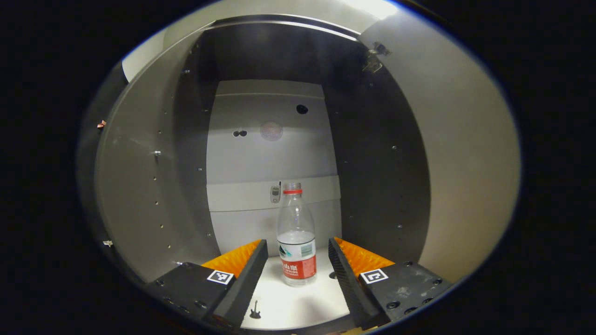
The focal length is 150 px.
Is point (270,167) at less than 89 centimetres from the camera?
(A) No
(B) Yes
B
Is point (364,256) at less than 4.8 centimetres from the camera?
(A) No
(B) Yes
A
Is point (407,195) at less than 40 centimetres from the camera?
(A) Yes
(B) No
A
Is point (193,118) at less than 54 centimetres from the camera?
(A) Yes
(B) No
A
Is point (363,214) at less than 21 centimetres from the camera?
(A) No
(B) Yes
A
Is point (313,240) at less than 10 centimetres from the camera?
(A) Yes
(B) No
B
